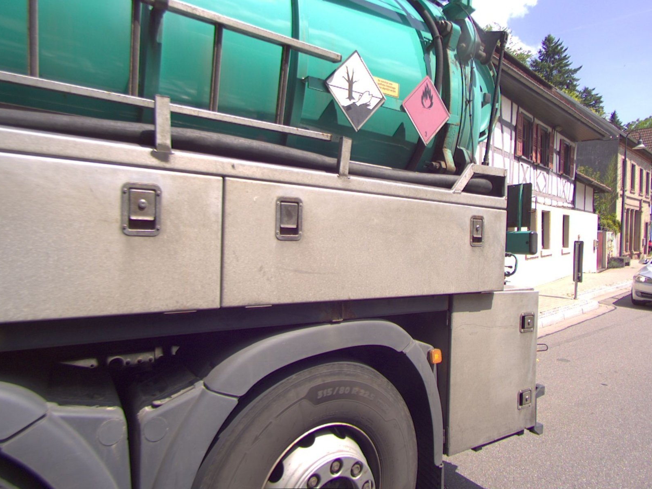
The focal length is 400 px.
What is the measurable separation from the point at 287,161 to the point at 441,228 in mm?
895

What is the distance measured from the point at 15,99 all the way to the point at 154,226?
61 cm

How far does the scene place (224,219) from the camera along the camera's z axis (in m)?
1.44

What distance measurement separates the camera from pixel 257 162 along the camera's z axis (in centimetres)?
150

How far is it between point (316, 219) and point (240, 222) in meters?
0.25

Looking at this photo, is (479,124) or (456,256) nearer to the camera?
(456,256)

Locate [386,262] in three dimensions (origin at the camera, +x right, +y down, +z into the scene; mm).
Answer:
(243, 68, 1608)

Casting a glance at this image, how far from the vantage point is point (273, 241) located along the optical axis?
1239 mm

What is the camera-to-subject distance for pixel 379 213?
1.59 m

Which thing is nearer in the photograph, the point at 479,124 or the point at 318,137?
the point at 318,137

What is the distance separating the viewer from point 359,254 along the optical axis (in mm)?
1478

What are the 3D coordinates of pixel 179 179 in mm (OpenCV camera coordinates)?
(-507, -214, 1372)

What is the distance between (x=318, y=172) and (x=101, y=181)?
28.2 inches

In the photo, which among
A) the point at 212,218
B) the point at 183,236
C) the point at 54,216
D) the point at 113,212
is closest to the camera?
the point at 54,216

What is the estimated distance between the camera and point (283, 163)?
1.23m

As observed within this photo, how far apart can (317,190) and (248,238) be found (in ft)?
0.91

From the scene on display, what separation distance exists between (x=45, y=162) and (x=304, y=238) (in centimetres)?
78

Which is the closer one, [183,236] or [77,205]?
[77,205]

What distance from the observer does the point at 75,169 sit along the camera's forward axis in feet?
3.93

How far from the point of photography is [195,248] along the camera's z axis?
1.35m

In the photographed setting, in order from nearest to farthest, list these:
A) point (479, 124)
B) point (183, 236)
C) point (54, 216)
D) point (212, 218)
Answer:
point (54, 216) < point (183, 236) < point (212, 218) < point (479, 124)

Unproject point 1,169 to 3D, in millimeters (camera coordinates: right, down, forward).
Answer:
(-876, -195, 1056)

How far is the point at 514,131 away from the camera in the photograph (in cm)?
263
